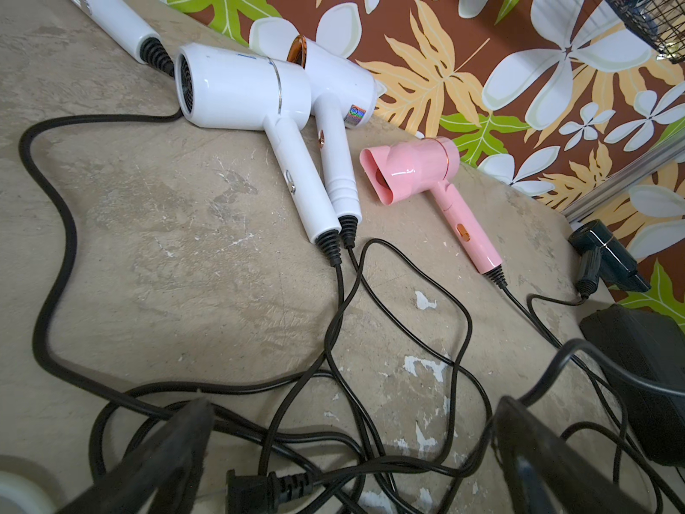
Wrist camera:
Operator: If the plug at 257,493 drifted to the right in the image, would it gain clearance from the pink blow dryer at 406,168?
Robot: no
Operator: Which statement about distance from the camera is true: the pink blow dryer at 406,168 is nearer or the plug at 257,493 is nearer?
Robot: the plug is nearer
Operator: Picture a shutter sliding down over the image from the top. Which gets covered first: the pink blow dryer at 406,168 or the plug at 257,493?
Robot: the pink blow dryer
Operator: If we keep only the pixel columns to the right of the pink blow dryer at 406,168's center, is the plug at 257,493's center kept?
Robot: no
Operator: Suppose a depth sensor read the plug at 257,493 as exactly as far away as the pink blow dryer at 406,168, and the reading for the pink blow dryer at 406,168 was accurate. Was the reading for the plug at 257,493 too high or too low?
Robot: too high
